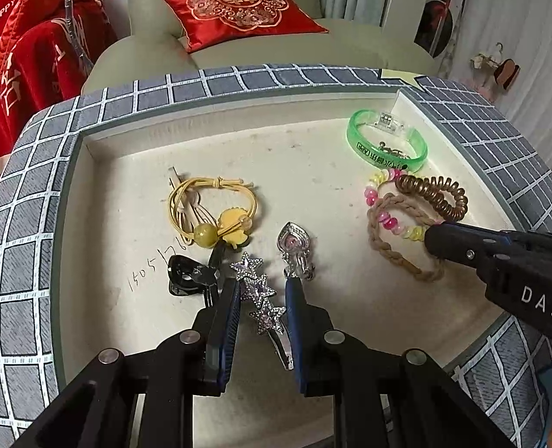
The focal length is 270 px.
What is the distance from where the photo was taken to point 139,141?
0.579ft

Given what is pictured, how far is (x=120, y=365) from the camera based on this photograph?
0.203 ft

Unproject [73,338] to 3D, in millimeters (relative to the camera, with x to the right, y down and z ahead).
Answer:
(-94, 55, 91)

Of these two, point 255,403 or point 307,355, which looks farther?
point 255,403

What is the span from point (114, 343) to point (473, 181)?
27.4cm

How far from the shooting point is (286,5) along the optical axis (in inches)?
24.71

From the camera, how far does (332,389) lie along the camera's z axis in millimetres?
68

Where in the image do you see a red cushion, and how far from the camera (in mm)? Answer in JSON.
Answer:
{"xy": [239, 7], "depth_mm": 570}

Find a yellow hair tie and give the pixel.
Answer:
(213, 185)

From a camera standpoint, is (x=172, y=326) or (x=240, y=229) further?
(x=240, y=229)

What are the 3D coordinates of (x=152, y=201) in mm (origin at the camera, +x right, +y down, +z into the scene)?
(-80, -14, 159)

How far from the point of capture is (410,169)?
0.191 metres

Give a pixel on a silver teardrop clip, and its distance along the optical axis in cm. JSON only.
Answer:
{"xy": [293, 241], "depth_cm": 14.7}

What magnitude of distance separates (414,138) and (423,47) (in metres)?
1.562

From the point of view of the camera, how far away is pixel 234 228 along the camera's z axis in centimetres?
14.4

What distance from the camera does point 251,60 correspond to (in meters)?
0.516

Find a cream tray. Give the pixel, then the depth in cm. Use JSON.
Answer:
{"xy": [121, 198], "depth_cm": 15.9}

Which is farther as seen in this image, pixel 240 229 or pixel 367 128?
pixel 367 128

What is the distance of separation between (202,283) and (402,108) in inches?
9.49

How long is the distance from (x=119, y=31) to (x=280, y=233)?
1486mm

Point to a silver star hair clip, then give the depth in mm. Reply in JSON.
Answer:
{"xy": [269, 318], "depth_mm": 126}

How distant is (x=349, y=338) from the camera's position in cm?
8.0
